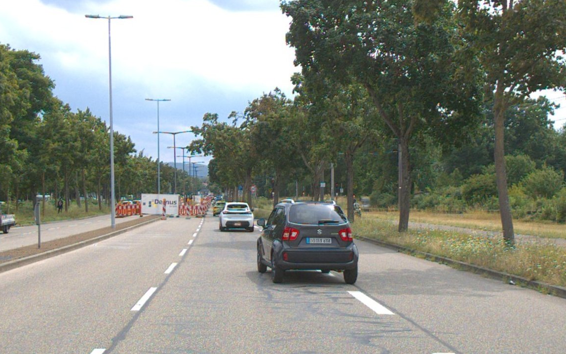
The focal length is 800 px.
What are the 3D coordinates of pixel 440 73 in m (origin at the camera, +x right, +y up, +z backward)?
(5.85, 3.67, -30.08)

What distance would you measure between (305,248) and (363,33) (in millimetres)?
17659

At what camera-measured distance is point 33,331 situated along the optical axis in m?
9.15

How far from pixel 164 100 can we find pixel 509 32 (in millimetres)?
56276

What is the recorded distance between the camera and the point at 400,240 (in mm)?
27840

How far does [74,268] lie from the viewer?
1783 centimetres

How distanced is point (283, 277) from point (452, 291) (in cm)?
305

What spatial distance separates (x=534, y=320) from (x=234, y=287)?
563cm

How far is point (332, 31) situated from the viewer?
1221 inches

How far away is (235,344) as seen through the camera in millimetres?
8597

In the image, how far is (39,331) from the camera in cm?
927

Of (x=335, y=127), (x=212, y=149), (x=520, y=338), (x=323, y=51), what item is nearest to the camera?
(x=520, y=338)

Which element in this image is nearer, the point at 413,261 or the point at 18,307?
the point at 18,307

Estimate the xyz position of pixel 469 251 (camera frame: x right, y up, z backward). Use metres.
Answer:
(4.83, -1.83, -20.87)

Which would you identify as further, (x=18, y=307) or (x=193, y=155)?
(x=193, y=155)

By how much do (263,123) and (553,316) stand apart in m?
54.4

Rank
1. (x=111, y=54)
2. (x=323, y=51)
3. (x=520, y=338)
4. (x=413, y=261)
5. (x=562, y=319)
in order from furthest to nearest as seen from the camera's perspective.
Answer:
(x=111, y=54) → (x=323, y=51) → (x=413, y=261) → (x=562, y=319) → (x=520, y=338)

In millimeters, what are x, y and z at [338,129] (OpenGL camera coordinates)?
(3099, 2537, -45030)

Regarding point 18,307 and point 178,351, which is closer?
point 178,351

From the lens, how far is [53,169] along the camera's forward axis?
63767mm

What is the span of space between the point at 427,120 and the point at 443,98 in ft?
5.14

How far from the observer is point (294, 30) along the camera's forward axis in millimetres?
33397

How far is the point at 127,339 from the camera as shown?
870 cm
